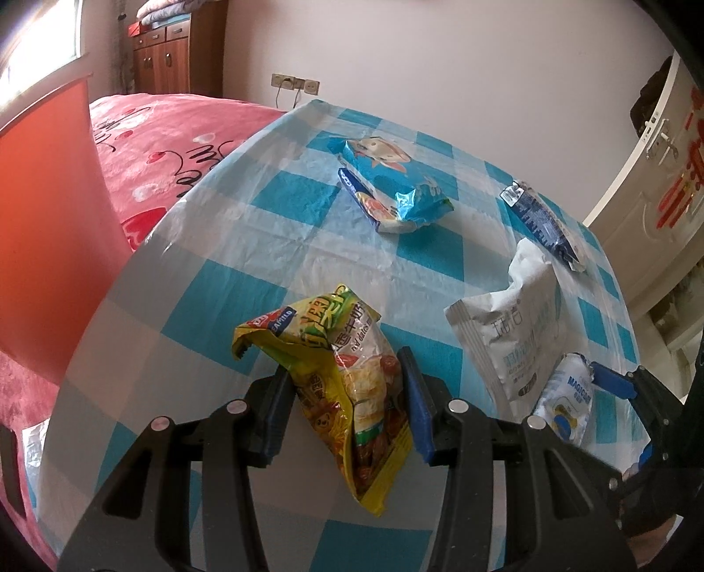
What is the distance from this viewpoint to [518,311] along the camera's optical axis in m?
0.129

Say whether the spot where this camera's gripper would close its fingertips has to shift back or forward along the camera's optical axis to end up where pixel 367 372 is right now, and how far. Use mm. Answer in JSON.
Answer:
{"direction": "back", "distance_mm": 40}

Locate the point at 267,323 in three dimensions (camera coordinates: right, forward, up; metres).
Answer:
(-0.032, 0.102, -0.014)

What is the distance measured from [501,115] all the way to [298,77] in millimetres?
1133

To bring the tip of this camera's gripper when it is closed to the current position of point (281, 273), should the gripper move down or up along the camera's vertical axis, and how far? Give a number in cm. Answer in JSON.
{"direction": "up", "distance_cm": 4.3}

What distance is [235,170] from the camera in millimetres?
197

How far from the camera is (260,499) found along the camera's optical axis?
88 mm

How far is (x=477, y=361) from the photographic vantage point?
5.11 inches

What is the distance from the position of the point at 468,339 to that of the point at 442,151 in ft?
0.978

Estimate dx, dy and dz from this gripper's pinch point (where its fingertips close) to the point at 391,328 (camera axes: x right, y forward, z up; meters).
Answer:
(0.025, 0.023, 0.011)

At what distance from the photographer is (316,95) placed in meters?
1.269

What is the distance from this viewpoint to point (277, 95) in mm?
1340

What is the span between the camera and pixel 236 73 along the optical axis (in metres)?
1.281

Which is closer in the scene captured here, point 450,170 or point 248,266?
point 248,266

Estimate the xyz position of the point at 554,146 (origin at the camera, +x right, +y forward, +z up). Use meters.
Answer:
(1.017, 0.897, 0.694)

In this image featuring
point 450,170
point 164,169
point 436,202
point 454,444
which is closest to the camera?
point 454,444

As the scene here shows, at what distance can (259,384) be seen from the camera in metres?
0.091

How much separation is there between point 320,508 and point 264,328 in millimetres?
87

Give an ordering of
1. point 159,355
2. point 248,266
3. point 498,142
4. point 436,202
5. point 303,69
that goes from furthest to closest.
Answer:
point 303,69 → point 498,142 → point 436,202 → point 248,266 → point 159,355

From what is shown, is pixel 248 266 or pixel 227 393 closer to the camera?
pixel 227 393

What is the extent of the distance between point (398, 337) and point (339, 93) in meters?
1.532

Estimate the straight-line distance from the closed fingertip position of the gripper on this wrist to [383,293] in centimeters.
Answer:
5.2

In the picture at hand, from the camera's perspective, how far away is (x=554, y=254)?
9.93 inches

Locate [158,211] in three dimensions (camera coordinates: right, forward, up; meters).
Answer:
(-0.281, 0.317, 0.113)

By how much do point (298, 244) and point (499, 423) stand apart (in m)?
0.150

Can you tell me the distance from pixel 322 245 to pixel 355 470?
0.135 metres

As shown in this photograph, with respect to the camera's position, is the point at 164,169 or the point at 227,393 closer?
the point at 227,393
